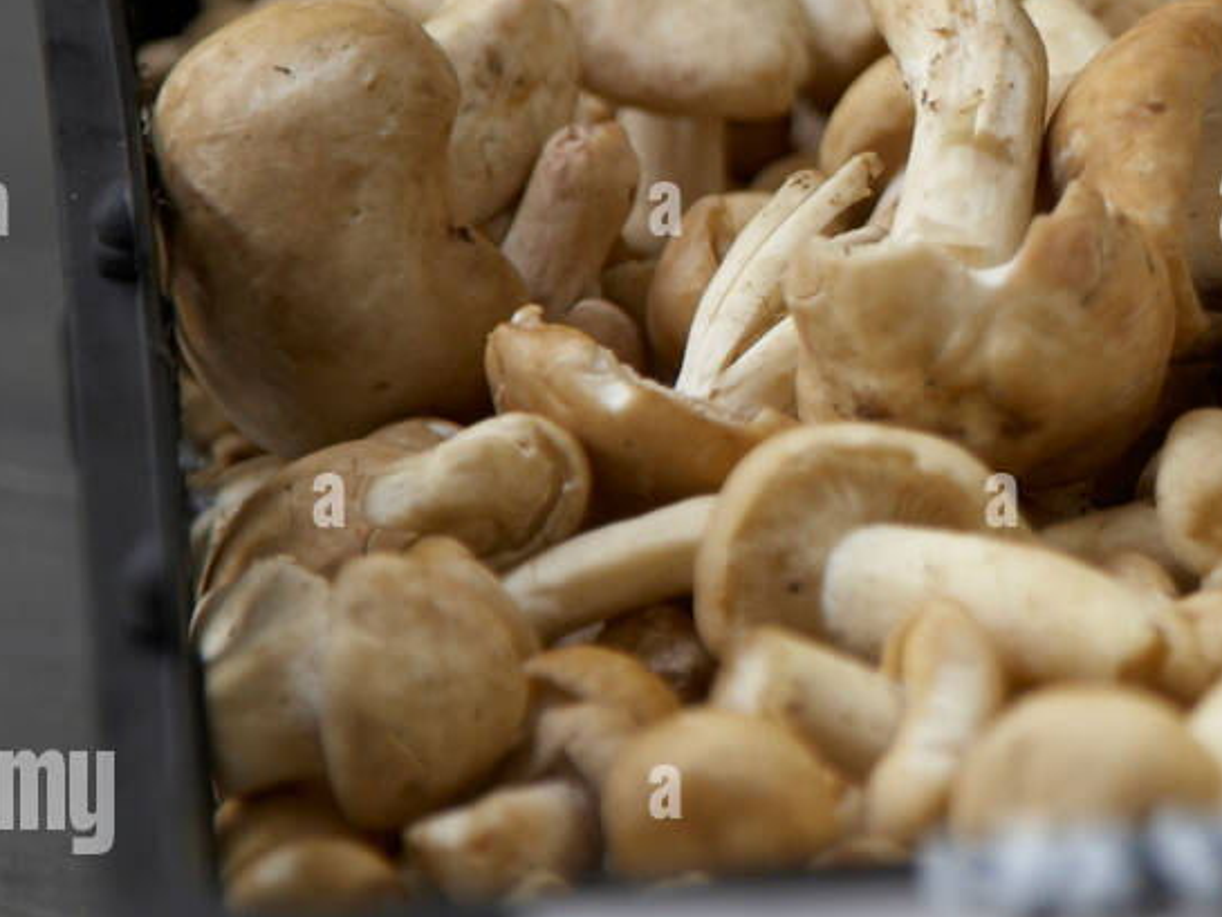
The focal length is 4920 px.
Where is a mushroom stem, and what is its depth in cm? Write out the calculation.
Pixel: (611, 570)
Edge pixels: (521, 608), (711, 512)
Size in pixels = sqrt((711 - 521)**2 + (608 - 512)**2) = 213 px
Physical size ~ 2.8 cm
Depth = focal length * physical size / size in pixels = 4920 * 2.8 / 213 = 64.7 cm
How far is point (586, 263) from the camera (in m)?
0.71
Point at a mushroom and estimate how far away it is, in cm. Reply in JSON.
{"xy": [983, 258], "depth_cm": 62.2}
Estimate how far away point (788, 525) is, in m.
0.61
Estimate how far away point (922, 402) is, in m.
0.62
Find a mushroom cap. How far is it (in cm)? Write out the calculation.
Pixel: (323, 225)
Edge pixels: (283, 3), (359, 429)
Size in pixels = sqrt((359 - 283)**2 + (429 - 3)**2) = 433 px
Physical size ~ 5.8 cm
Depth = focal length * physical size / size in pixels = 4920 * 5.8 / 433 = 65.9 cm
